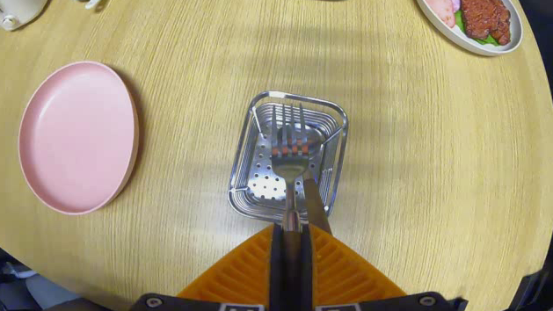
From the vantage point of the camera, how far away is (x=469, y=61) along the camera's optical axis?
0.986ft

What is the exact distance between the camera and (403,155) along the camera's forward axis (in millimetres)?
291

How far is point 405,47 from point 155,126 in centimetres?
32.1

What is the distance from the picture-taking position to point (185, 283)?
28.7 centimetres

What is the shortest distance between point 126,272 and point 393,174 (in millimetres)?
338

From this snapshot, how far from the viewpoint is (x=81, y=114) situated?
12.01 inches

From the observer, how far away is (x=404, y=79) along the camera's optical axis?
0.990 ft

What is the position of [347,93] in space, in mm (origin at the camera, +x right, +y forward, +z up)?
(79, 304, 77)

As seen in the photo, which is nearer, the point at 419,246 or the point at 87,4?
the point at 419,246

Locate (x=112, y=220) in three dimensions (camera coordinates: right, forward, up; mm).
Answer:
(-195, 298, -96)

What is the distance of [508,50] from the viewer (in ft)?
0.84

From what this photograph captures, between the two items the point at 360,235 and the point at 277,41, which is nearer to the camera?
the point at 360,235

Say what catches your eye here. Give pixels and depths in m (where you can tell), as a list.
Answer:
- wire cutlery holder (267, 187)
- wooden counter (427, 154): 0.289 m
- pink plate (79, 136): 0.303 m

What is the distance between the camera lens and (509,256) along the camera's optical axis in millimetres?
266

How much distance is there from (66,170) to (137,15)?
266 millimetres

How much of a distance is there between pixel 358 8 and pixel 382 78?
0.12 metres

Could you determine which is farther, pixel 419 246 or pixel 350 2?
pixel 350 2

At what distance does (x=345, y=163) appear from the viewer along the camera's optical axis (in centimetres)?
29.2
